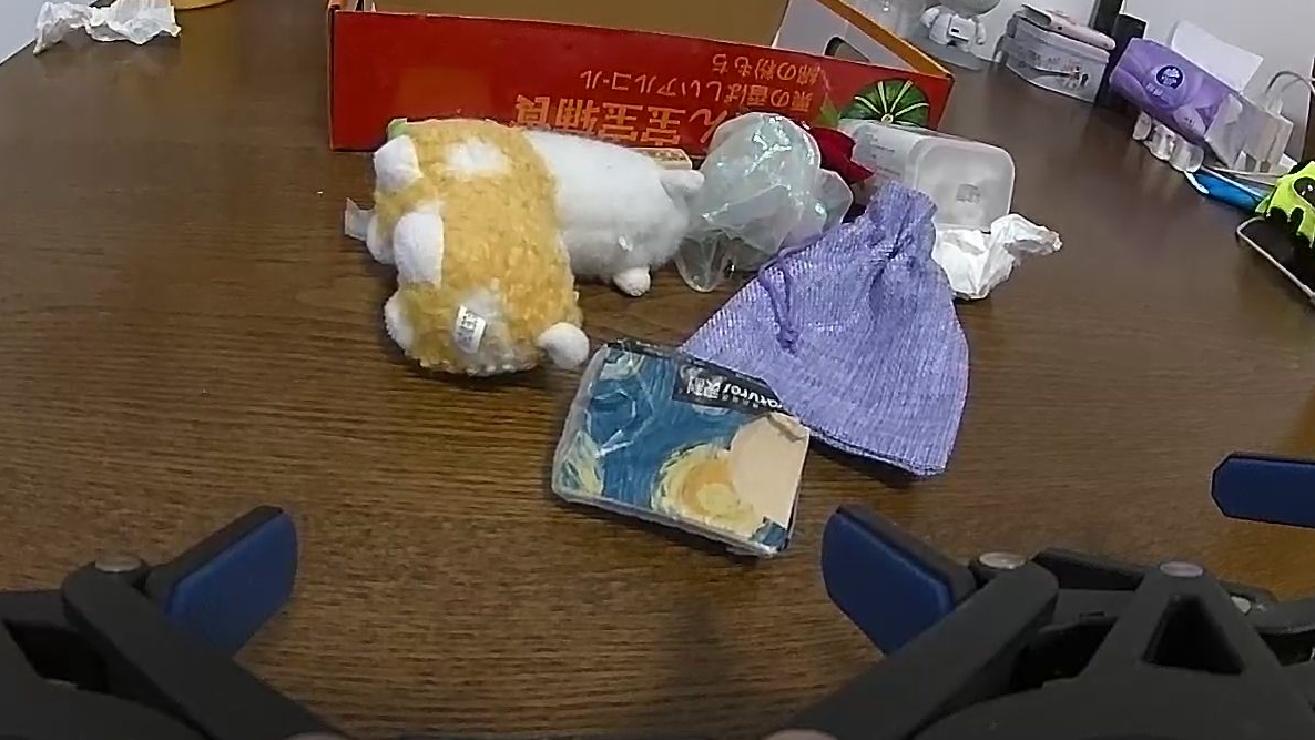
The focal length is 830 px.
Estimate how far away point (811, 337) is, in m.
0.295
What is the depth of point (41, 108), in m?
0.402
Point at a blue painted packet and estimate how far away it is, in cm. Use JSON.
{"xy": [683, 449], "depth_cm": 22.0}
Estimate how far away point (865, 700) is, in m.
0.067
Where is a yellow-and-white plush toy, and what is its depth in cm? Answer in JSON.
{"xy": [500, 244], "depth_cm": 23.6}
